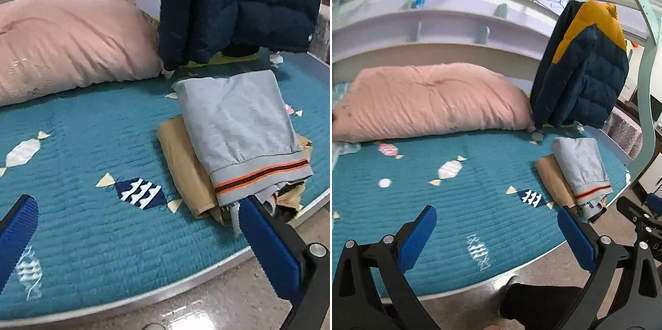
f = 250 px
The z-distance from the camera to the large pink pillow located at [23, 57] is 525 millimeters.
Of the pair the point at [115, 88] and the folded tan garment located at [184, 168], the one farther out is the point at [115, 88].
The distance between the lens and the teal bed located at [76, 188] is 472 millimeters.
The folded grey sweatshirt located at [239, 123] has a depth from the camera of 437 millimeters.
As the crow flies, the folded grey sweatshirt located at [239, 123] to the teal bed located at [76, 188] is 333 millimeters.
